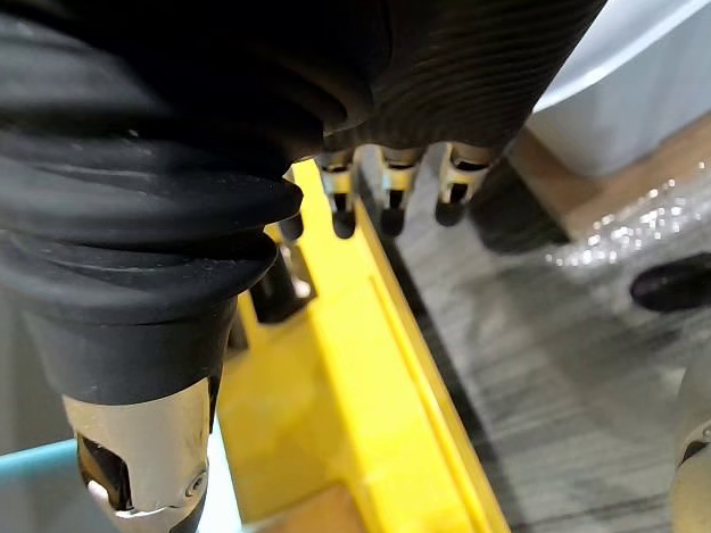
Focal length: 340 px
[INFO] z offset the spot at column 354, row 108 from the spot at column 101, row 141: 2.3 centimeters
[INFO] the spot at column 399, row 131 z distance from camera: 9.3 centimeters
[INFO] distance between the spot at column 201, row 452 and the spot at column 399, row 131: 9.1 centimeters
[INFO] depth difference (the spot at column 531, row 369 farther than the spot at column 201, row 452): 48.1 centimeters
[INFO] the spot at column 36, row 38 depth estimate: 3.5 centimeters
